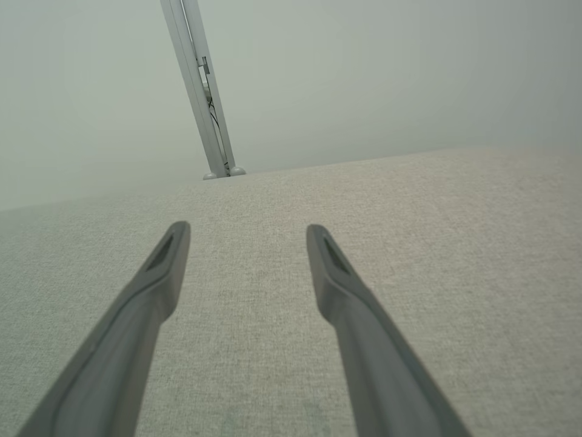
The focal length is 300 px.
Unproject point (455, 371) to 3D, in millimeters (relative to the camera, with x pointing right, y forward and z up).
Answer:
(92, 177, -86)

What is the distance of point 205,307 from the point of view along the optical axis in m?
0.22

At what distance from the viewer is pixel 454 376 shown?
175 mm

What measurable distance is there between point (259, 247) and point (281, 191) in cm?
10.9

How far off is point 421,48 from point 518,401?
0.61 meters

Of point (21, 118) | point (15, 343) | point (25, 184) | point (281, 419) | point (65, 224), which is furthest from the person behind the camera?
point (25, 184)

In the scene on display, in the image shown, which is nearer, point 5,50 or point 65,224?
point 65,224

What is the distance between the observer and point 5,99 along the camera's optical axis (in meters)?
0.62

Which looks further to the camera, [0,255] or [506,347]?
[0,255]

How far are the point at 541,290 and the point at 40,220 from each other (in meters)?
0.57

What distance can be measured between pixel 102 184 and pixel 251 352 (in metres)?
0.76

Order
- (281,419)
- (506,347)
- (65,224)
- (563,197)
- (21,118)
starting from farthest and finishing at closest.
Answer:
(21,118) > (65,224) > (563,197) > (506,347) > (281,419)

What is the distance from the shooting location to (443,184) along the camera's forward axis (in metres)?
0.34

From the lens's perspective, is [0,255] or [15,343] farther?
[0,255]

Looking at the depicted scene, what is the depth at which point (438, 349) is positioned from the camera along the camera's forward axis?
0.614 feet

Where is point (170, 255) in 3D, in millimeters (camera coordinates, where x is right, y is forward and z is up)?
(-36, 85, -11)

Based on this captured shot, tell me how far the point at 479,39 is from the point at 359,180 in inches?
17.47

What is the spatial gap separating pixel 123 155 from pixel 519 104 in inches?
34.67

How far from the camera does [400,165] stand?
0.40 m

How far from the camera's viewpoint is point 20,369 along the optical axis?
192 millimetres

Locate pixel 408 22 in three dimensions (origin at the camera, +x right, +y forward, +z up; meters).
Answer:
(0.216, 0.566, 0.362)

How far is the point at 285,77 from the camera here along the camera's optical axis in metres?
0.62

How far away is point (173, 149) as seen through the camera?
69.5 cm
